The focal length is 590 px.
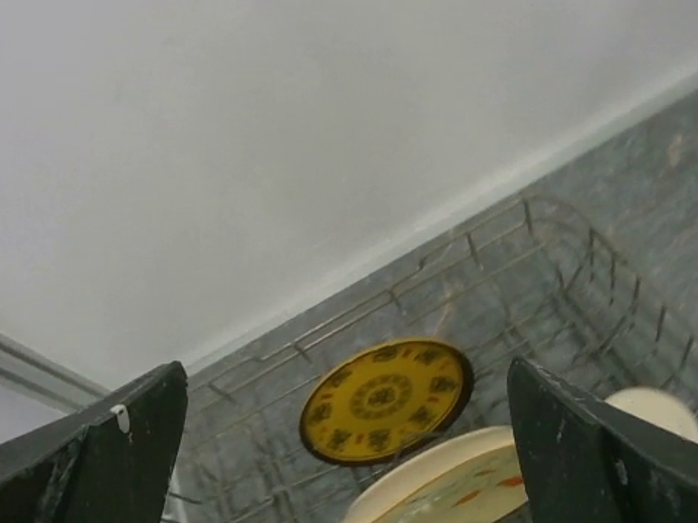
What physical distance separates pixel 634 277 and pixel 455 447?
0.980 ft

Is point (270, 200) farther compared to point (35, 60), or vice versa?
point (270, 200)

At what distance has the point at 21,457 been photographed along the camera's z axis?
0.282ft

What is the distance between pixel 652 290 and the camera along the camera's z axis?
1.727 feet

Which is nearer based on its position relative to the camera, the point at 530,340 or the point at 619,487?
the point at 619,487

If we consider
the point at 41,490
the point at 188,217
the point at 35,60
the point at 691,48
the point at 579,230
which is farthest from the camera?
the point at 691,48

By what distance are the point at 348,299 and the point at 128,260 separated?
0.23 metres

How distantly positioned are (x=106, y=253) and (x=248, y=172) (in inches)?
5.81

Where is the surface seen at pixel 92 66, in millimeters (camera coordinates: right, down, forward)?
(-178, -135, 417)

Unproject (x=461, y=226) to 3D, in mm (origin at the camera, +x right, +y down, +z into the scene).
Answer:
(120, -37, 638)

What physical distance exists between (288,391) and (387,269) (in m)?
0.17

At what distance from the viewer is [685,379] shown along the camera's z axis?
47.7cm

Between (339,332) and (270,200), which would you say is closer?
(270,200)

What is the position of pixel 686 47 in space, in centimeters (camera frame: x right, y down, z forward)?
(35.1, -22.3, 62.0)

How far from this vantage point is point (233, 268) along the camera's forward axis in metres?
0.60

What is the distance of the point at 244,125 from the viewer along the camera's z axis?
495 millimetres

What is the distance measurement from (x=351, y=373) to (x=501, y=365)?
162 millimetres

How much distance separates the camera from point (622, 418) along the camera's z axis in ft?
0.33

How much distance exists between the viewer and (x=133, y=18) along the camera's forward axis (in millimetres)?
406

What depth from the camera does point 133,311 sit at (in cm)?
59.3

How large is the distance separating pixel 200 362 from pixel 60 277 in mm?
193

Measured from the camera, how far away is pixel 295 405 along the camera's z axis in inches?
23.28

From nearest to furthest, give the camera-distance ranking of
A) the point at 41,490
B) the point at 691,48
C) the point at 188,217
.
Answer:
the point at 41,490
the point at 188,217
the point at 691,48
